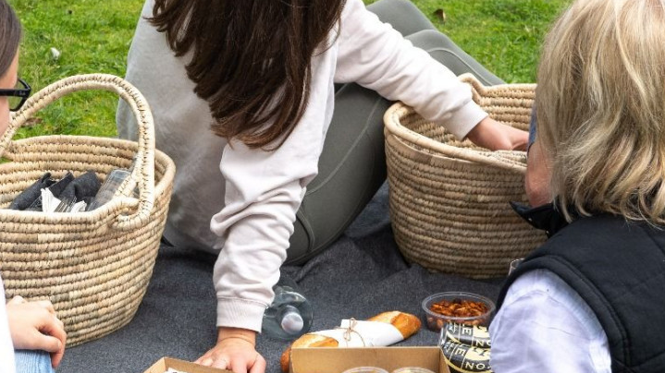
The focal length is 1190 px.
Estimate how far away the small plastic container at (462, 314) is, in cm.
322.9
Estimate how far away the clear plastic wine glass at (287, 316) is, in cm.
323.4
